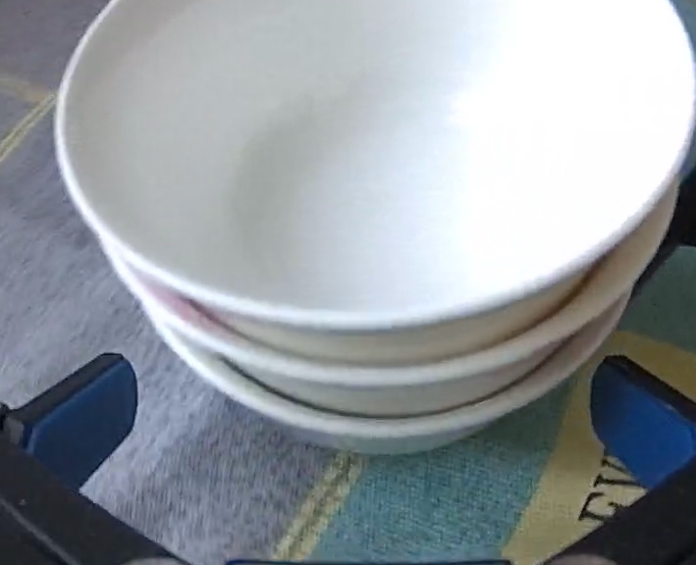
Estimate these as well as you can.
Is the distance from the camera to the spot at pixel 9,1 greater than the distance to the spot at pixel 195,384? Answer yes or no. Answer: yes
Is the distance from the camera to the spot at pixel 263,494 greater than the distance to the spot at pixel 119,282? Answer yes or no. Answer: no
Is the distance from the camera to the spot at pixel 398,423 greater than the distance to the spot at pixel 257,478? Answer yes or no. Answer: no
